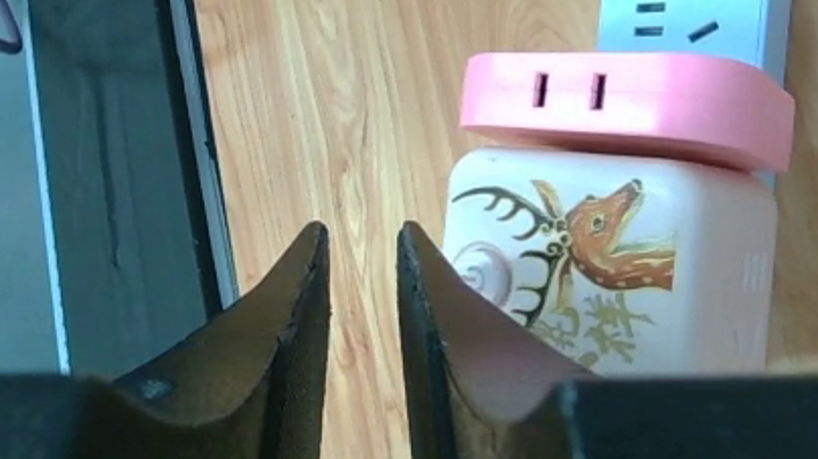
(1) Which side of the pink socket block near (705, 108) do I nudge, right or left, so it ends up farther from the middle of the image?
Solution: left
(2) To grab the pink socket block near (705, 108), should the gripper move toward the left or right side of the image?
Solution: right
